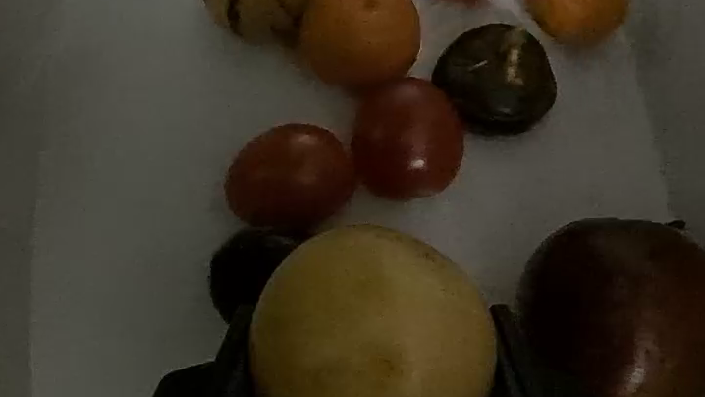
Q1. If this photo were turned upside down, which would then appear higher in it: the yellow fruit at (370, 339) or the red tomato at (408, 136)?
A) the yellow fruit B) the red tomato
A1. A) the yellow fruit

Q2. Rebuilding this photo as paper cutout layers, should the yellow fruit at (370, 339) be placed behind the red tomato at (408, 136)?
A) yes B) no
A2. B) no

